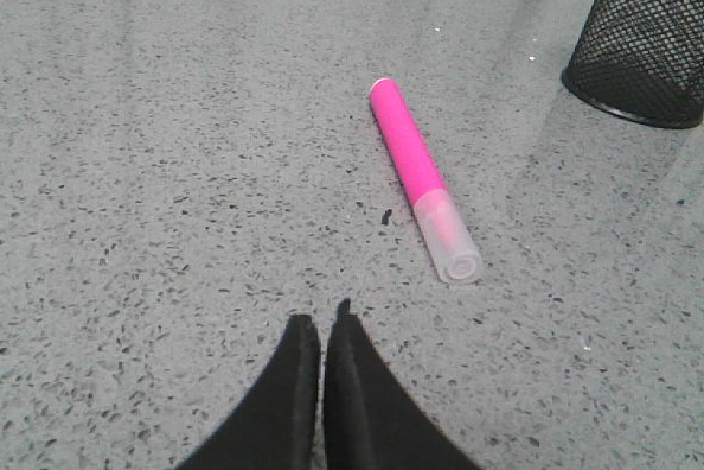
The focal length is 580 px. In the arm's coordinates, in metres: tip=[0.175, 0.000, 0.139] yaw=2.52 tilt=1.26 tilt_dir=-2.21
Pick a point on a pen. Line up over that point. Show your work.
Pen: at (422, 178)
Going straight down, the gripper lands at: (307, 462)
Error right in the image ≈ 0.042 m
Error up in the image ≈ 0.110 m
Image right, in the arm's axes = (cos(yaw), sin(yaw)) = (cos(2.52), sin(2.52)) = (-0.813, 0.582)
Image up, in the arm's axes = (-sin(yaw), cos(yaw)) = (-0.582, -0.813)
Move = error right × image right + error up × image up = 0.042 × (-0.813, 0.582) + 0.110 × (-0.582, -0.813) = (-0.098, -0.065) m
New position = tip + move = (0.175, 0.000) + (-0.098, -0.065) = (0.077, -0.065) m
Length of the move = √((-0.098)² + (-0.065)²) = 0.118 m
Lined up already (within 0.02 m)? 0.118 ≥ 0.02, so no
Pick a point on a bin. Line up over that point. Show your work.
Bin: at (645, 29)
Going straight down, the gripper lands at: (307, 462)
Error right in the image ≈ 0.172 m
Error up in the image ≈ 0.229 m
Image right, in the arm's axes = (cos(yaw), sin(yaw)) = (cos(2.52), sin(2.52)) = (-0.813, 0.582)
Image up, in the arm's axes = (-sin(yaw), cos(yaw)) = (-0.582, -0.813)
Move = error right × image right + error up × image up = 0.172 × (-0.813, 0.582) + 0.229 × (-0.582, -0.813) = (-0.273, -0.086) m
New position = tip + move = (0.175, 0.000) + (-0.273, -0.086) = (-0.098, -0.086) m
Length of the move = √((-0.273)² + (-0.086)²) = 0.286 m
Lined up already (within 0.02 m)? 0.286 ≥ 0.02, so no
